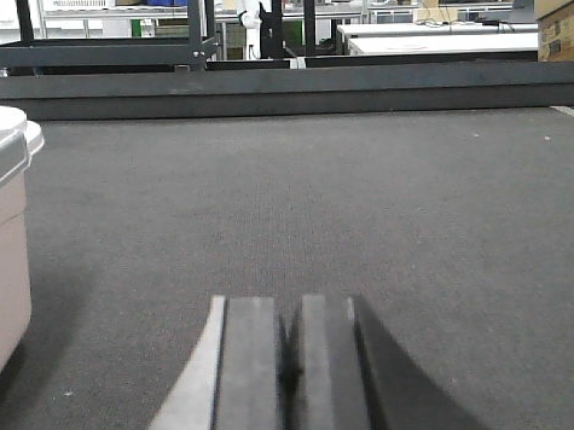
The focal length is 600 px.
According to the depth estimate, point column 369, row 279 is 0.48 metres from the camera.
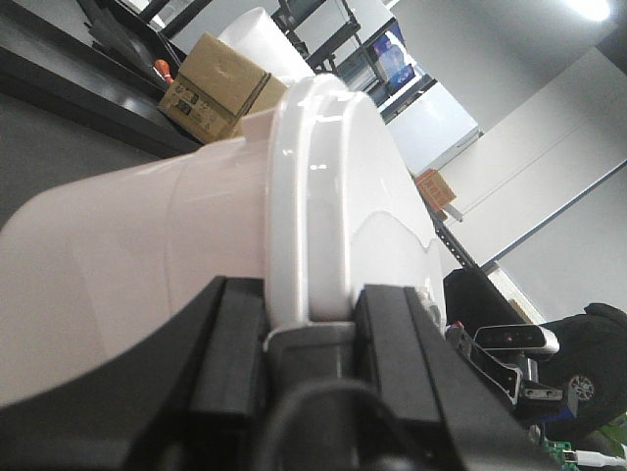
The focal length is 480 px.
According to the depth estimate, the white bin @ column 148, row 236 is 0.14 metres from the camera.
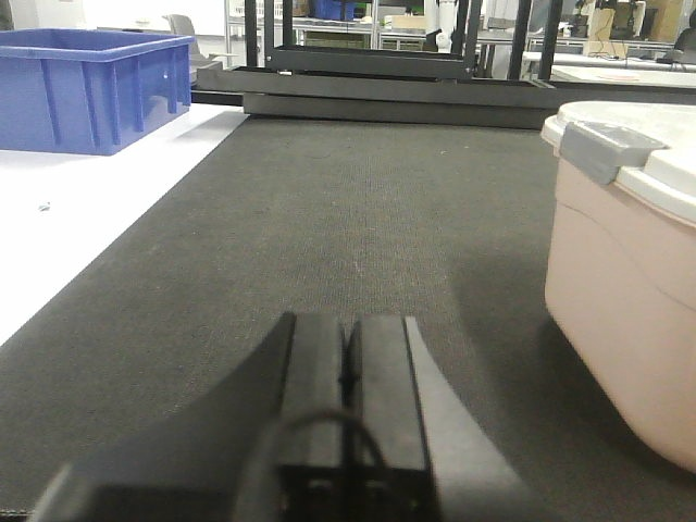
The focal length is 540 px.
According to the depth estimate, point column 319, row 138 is 0.92 metres from the camera.
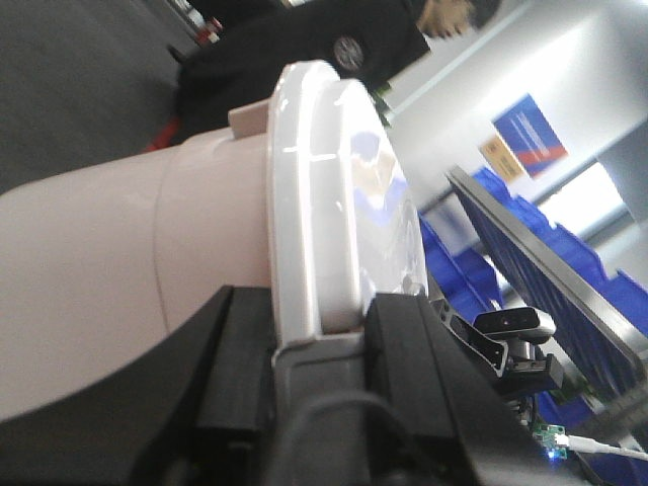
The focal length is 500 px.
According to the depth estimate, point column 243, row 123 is 0.16 metres from the camera.
